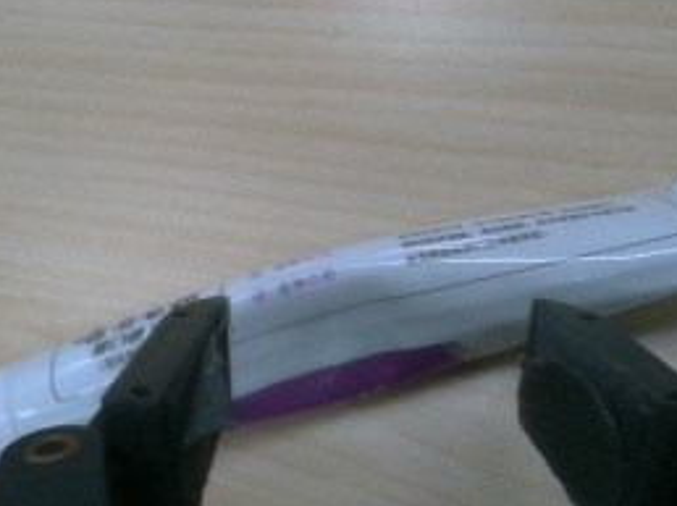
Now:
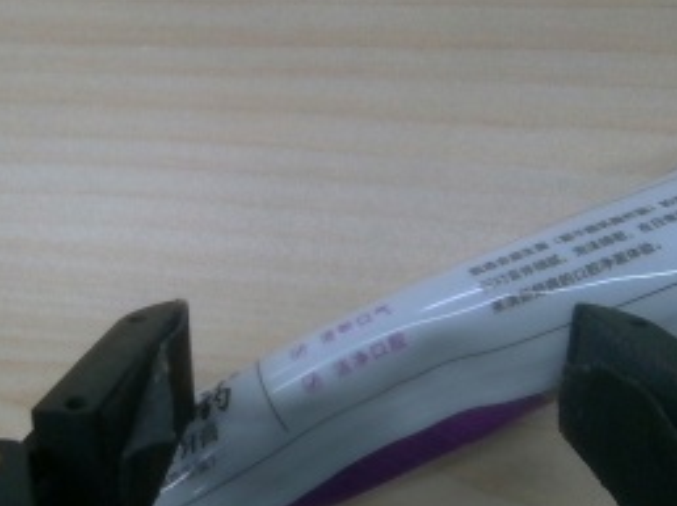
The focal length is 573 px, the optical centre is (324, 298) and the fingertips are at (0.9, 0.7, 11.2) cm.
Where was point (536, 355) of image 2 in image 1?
[441, 306]
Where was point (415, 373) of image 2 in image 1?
[342, 307]
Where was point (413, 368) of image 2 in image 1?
[340, 301]
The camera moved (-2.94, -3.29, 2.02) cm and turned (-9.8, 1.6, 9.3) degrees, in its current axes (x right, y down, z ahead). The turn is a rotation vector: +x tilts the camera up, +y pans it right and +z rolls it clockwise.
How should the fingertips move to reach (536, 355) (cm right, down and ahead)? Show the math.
Same point in image 1: (441, 306)
Lens distortion: small
With the camera's turn undone = (441, 306) rotated by (9.8, -1.6, -9.3) degrees = (418, 190)
Parallax in y = 190 - 355 = -165 px
Pixels from centre = 190 - 298 = -108 px
Depth = (focal length * move down - pixels from centre * move ahead) / parallax = (573 * (-3.29) - (-108) * 2.02) / (-165) = (-1885.17 - (-218.16)) / (-165) = -1667.01 / (-165) = 10.1 cm
Right of the camera = (x - centre x) * depth / focal length = (536 - 324) * 10.1 / 573 = 3.7 cm
Down from the camera = (y - centre y) * depth / focal length = (355 - 298) * 10.1 / 573 = 1.0 cm
From the fingertips = (right, down, depth) - fingertips = (3.7, 1.0, 10.1) - (0.9, 0.7, 11.2) = (2.8, 0.3, -1.1) cm
Between the fingers? maybe
